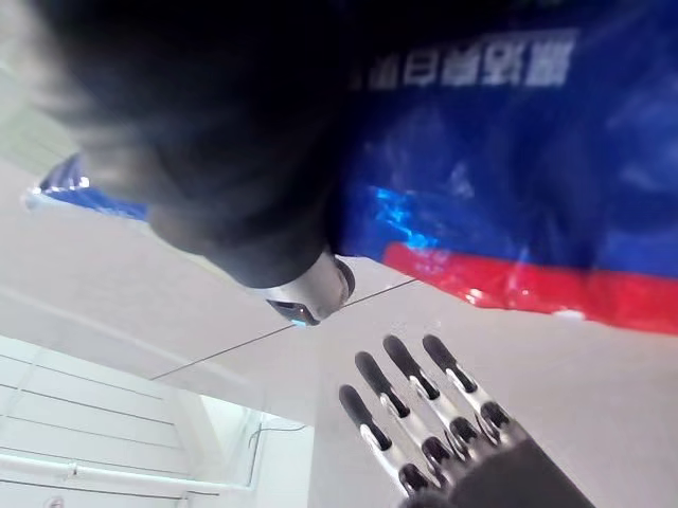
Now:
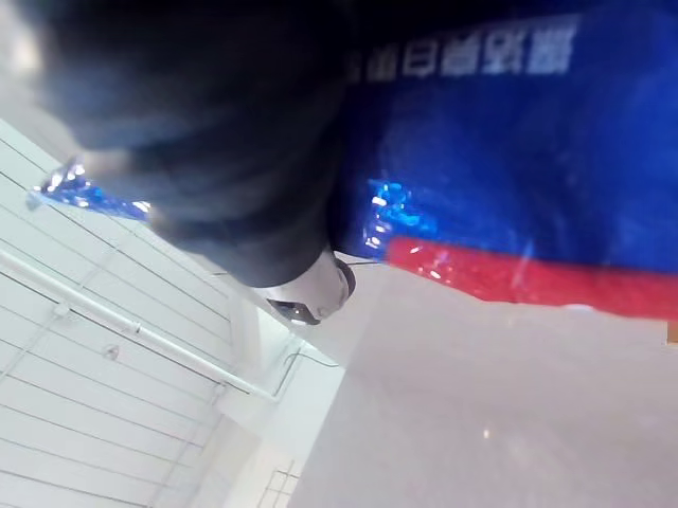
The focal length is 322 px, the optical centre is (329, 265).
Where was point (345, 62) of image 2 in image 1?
on the gripper
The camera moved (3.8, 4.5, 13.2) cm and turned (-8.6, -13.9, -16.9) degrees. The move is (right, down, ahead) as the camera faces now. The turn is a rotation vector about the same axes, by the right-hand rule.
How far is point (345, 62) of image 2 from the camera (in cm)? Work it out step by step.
Same point in image 1: it moves with the camera, so can't triangulate
Depth ≈ 6.2 cm
